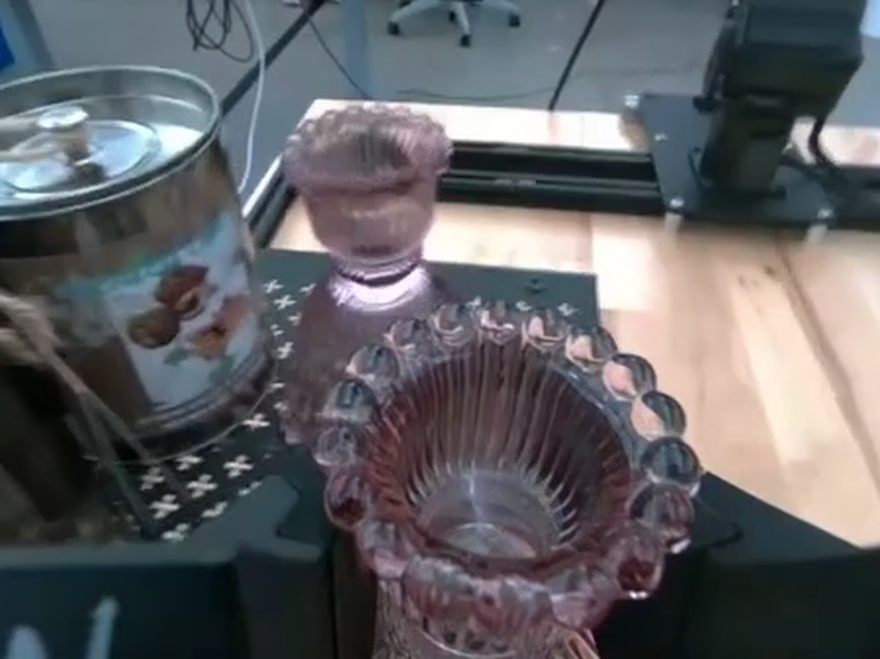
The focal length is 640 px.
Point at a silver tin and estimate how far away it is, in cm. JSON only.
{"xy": [100, 229], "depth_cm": 13.8}
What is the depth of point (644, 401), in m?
0.072
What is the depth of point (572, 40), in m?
3.148
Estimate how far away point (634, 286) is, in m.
0.448
